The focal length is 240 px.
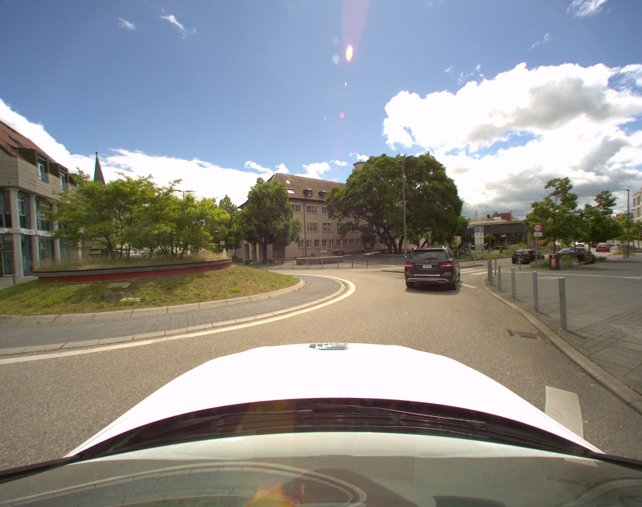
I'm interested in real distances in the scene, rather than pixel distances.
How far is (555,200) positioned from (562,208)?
5038mm

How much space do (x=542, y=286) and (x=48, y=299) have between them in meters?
16.1

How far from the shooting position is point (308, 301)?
301 inches

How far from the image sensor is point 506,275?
1308 centimetres

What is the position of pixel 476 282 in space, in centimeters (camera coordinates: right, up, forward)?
(709, -139, 1127)

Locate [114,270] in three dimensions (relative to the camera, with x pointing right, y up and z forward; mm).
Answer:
(-6886, -582, 7834)

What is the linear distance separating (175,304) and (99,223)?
18.8 ft

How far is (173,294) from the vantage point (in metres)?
7.47

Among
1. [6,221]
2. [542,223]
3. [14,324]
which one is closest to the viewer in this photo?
[14,324]

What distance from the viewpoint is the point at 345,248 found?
176ft

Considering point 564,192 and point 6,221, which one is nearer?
point 6,221

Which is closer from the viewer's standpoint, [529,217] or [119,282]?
[119,282]

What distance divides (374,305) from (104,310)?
24.0 ft

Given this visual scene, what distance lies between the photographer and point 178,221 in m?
9.65

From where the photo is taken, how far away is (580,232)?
3377cm

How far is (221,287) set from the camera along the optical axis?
8.47 m

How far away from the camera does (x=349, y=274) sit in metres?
17.0

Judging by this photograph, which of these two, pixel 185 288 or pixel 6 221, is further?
pixel 6 221

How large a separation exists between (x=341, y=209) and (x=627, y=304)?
1335 inches

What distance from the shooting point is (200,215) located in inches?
359

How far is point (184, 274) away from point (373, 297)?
22.8ft

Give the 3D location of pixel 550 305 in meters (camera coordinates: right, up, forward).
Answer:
(5.82, -1.35, 6.21)

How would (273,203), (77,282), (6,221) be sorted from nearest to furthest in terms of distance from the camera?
(77,282), (6,221), (273,203)
